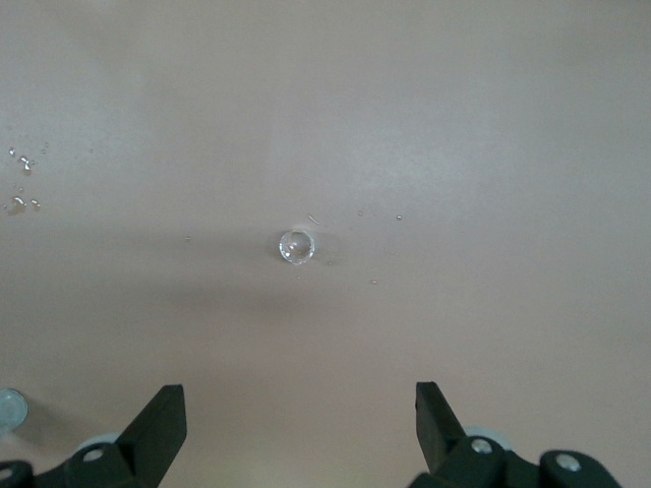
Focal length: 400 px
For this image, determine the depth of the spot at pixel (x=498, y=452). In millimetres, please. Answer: 102 millimetres
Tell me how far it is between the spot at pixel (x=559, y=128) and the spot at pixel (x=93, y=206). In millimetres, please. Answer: 762 millimetres
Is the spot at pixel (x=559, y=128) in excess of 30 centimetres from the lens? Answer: yes
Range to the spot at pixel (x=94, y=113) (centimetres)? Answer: 61.9 centimetres
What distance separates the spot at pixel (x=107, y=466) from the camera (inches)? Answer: 3.9 inches
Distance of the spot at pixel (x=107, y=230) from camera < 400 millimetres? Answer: no
